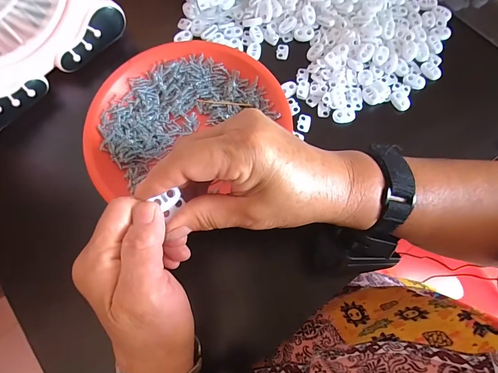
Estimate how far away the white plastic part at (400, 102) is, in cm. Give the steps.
Edges: (390, 101), (410, 101)
Actual size ≈ 2.1 cm
Size in the image = 410 − 390 = 20 px
Focal length ≈ 320 px
Distance from the camera = focal length × actual size ÷ size in the image = 320 × 2.1 ÷ 20 = 33.6 cm
